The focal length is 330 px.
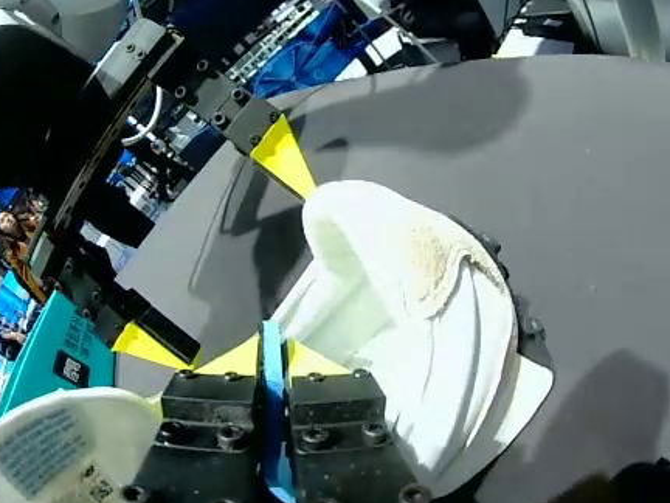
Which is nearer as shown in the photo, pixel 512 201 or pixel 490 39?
pixel 512 201

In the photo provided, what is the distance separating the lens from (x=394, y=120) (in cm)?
32.6

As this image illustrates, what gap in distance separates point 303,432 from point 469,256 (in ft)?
0.20

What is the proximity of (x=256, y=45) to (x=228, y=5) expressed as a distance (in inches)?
15.31

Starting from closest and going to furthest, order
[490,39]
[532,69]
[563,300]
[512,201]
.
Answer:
[563,300] → [512,201] → [532,69] → [490,39]

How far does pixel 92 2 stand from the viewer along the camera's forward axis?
151 mm

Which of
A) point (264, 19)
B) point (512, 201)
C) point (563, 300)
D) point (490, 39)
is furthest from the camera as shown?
point (264, 19)

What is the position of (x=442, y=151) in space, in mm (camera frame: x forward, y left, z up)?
(251, -90, 80)

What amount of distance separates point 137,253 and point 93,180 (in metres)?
0.74

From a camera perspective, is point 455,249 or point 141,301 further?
point 141,301

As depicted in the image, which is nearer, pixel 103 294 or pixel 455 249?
pixel 455 249

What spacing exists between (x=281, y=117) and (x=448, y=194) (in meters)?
0.15

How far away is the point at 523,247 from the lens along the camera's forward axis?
0.535 ft

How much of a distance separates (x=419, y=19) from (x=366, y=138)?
122.5cm

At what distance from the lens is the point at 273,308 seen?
0.27 m

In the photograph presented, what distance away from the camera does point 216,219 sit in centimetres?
49.2

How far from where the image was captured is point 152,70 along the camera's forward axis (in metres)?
0.10

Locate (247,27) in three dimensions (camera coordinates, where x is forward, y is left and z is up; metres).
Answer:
(1.889, 0.581, 1.599)

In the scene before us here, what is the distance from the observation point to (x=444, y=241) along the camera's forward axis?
0.08 metres

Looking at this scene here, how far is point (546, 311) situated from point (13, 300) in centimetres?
612.5

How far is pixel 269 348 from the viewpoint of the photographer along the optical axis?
0.344 feet

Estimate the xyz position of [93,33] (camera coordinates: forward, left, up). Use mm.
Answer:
(175, 199, 184)

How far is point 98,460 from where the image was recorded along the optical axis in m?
0.07
